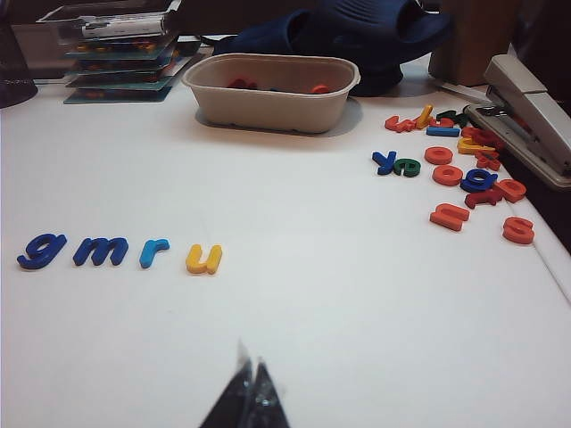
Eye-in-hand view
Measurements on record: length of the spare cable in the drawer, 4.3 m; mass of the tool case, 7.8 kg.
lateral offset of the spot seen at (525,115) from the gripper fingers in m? Right: 0.214m.
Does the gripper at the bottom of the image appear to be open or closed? The gripper appears to be closed.
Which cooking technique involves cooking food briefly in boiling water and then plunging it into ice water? Blanching
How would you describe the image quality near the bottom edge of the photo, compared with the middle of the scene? The dark tip at the bottom edge appears blurry, whereas the middle of the scene is reasonably clear.
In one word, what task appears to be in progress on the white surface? Spelling
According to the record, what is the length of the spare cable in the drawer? The spare cable in the drawer is 4.3 m long.
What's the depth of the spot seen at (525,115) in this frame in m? 0.366m.
